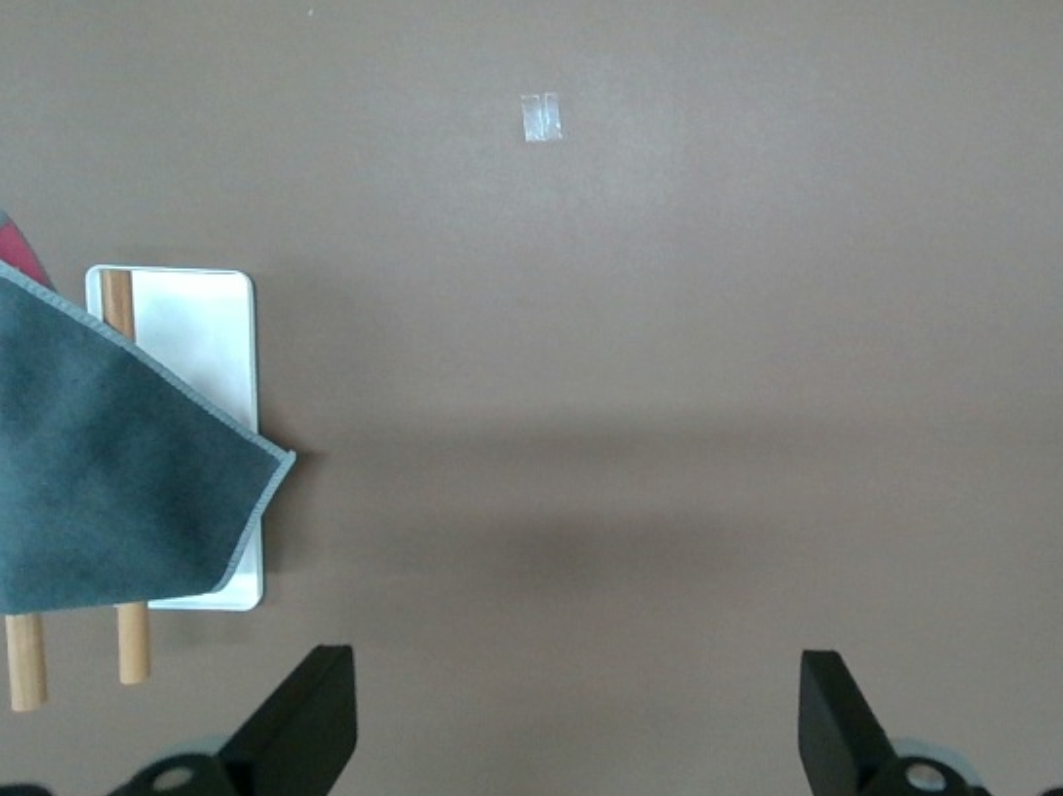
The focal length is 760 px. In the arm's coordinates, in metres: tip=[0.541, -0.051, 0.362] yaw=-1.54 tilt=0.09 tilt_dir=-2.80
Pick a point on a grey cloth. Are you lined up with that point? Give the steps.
Grey cloth: at (137, 491)
Where the gripper would land: (599, 377)
Error right in the image ≈ -0.255 m
Error up in the image ≈ -0.039 m
Image right, in the arm's axes = (cos(yaw), sin(yaw)) = (cos(-1.54), sin(-1.54)) = (0.031, -1.000)
Image up, in the arm's axes = (-sin(yaw), cos(yaw)) = (1.000, 0.031)
Move = error right × image right + error up × image up = -0.255 × (0.031, -1.000) + (-0.039) × (1.000, 0.031) = (-0.047, 0.254) m
Target = tip + move = (0.541, -0.051) + (-0.047, 0.254) = (0.494, 0.203) m
Length of the move = √((-0.047)² + 0.254²) = 0.258 m
Lined up (within 0.02 m)? 0.258 ≥ 0.02, so no
